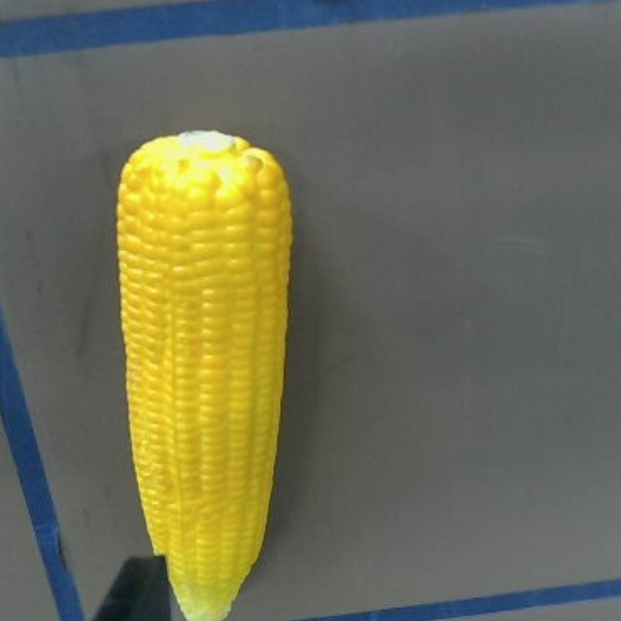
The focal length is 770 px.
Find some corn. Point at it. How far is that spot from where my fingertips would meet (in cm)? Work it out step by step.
Where the fingertips would meet: at (398, 570), depth ≈ 16.0 cm
Corn: at (206, 231), depth ≈ 20.7 cm
Ahead = object depth − fingertip depth = 20.7 − 16.0 = 4.7 cm
Right of the fingertips ≈ -4.8 cm
Down from the fingertips ≈ -7.4 cm
Distance = √(ahead² + right² + down²) = √(4.7² + (-4.8)² + (-7.4)²) = 10.0 cm
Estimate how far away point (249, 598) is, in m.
0.315
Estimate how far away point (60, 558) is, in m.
0.300
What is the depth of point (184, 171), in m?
0.206
